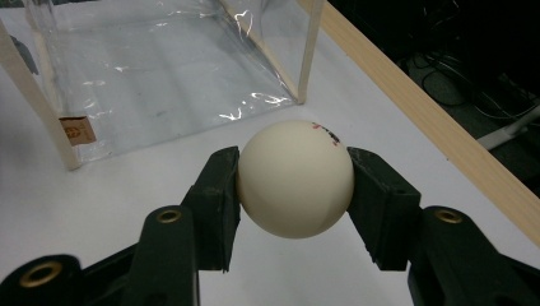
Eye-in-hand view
- distance camera to pixel (261, 70): 35.6 cm
- depth reading for pixel (427, 186): 29.2 cm
- estimated depth of pixel (158, 185): 24.4 cm
- farther of pixel (107, 28) and pixel (440, 47): pixel (440, 47)
- spatial distance pixel (440, 47) to pixel (386, 291): 187.6 cm
